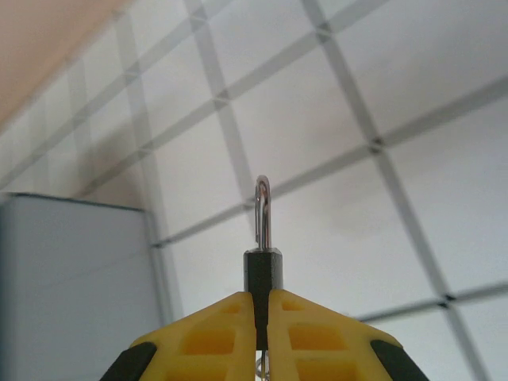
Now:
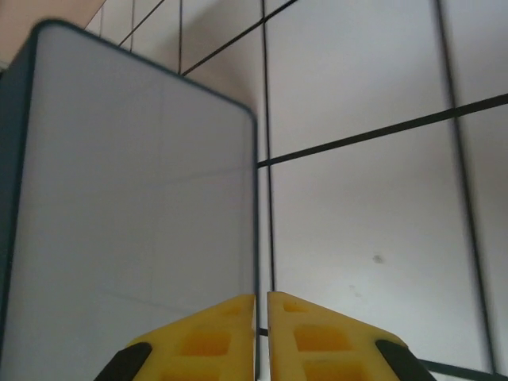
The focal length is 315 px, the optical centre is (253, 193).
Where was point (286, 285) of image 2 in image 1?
hidden
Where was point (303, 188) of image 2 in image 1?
[182, 257]
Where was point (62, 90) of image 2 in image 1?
[20, 231]
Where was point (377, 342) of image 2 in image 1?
on the gripper
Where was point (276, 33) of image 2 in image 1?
[152, 161]
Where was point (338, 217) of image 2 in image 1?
[203, 271]
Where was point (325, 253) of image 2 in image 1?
[200, 295]
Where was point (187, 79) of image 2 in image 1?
[96, 203]
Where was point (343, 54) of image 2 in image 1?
[192, 175]
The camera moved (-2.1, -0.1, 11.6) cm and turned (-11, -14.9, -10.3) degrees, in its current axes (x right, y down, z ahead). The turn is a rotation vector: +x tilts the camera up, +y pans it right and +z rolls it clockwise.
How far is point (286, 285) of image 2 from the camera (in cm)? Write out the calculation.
In image 1: hidden, so can't triangulate
Depth ~ 17.5 cm
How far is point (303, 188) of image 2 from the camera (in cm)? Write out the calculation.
In image 1: (182, 257)
Lens distortion: small
Without the rotation = (182, 257) rotated by (11, 14.9, 10.3) degrees = (261, 189)
Disparity in x = 261 - 303 = -42 px
Pixels from centre = 261 - 253 = 8 px
Depth = (focal length * move right - pixels from centre * move ahead) / disparity = (315 * (-2.1) - 8 * 11.6) / (-42) = (-661.5 - 92.8) / (-42) = -754.3 / (-42) = 18.0 cm
